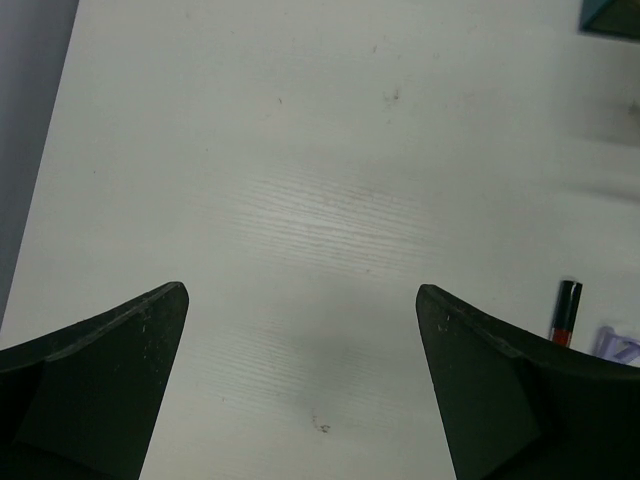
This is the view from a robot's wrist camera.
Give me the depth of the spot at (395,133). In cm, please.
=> 31.8 cm.
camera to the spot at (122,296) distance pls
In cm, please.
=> 32.6 cm.
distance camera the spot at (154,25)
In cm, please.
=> 33.5 cm.
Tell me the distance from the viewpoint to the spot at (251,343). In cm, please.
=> 31.7 cm.
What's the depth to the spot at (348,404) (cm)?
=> 31.1 cm.
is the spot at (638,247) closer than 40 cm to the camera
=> Yes.
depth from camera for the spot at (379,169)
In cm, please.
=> 31.7 cm.
